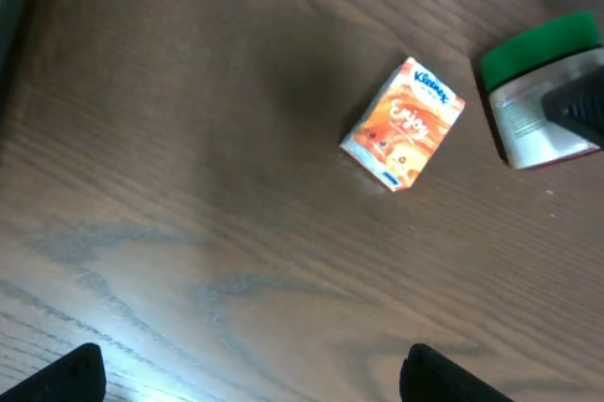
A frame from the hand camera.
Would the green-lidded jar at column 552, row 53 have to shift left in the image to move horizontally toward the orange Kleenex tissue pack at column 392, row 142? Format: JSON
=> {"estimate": "yes"}
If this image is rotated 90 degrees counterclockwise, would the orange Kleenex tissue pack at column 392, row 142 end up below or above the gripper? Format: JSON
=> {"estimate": "above"}
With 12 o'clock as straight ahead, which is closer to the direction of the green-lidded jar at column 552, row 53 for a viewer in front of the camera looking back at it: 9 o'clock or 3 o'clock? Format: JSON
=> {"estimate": "9 o'clock"}
